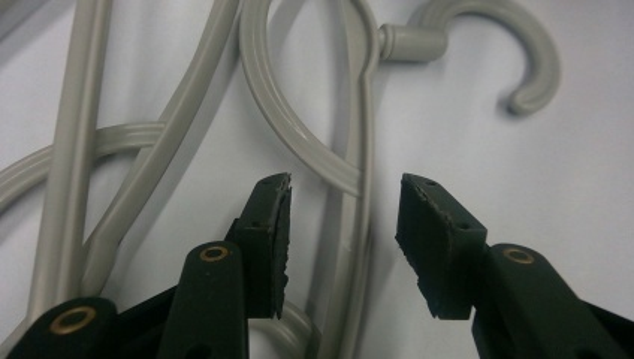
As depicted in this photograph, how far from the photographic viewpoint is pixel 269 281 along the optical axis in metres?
0.070

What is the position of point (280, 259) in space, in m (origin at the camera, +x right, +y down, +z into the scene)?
(-0.009, 0.020, 0.081)

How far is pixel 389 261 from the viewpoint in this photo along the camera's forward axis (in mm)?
117

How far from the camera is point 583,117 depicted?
13.8cm

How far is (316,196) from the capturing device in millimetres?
123

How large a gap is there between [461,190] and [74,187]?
5.00 inches

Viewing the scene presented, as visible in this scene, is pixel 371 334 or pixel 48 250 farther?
pixel 371 334

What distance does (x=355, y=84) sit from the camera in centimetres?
11.4

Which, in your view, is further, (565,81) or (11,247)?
(565,81)

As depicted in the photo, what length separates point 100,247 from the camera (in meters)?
0.105

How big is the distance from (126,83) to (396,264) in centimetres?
13.0

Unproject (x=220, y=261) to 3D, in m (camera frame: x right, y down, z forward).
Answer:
(-0.020, 0.016, 0.066)

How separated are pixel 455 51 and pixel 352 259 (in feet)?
0.356

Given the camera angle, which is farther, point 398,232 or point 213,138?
point 213,138

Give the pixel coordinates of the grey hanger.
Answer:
(358, 141)

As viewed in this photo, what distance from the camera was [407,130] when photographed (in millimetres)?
133

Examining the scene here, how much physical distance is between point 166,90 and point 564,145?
0.546 feet

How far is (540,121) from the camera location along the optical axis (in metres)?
0.137
